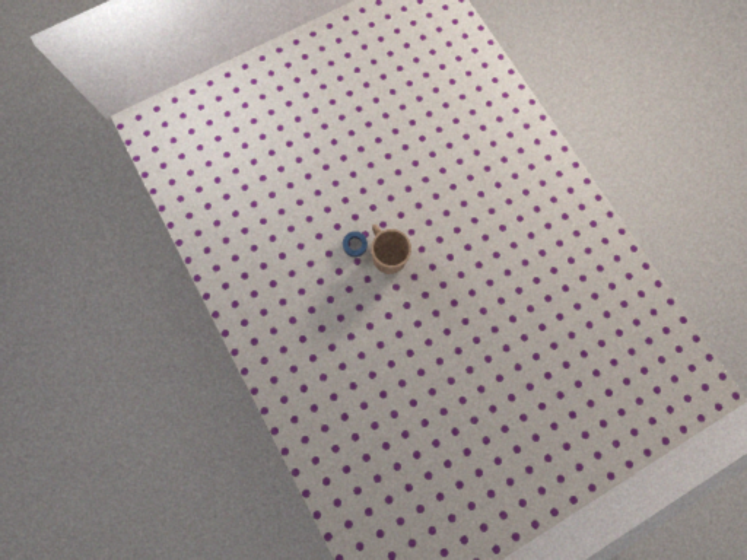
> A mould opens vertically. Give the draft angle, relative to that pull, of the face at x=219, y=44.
0 degrees
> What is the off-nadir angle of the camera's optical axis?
12 degrees
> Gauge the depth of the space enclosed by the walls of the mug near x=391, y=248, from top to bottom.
7.6 centimetres
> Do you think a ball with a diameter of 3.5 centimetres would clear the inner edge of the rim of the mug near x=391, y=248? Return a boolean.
true
